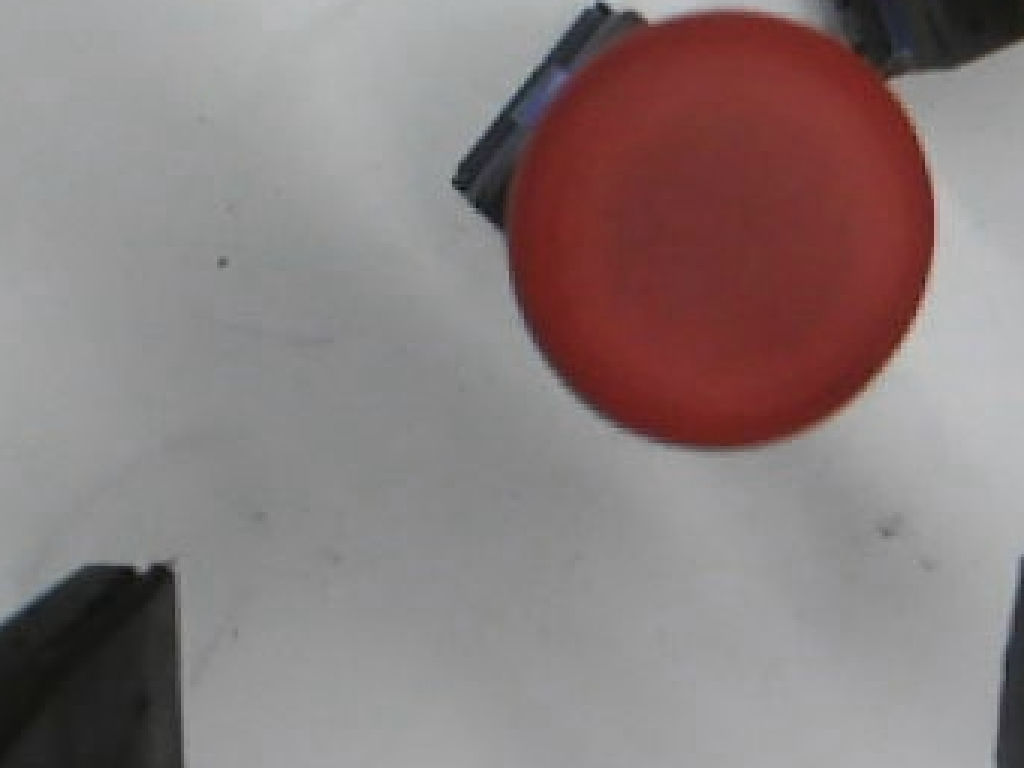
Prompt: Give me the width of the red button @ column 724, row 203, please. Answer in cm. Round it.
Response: 4

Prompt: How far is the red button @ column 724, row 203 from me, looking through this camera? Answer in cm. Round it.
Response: 13

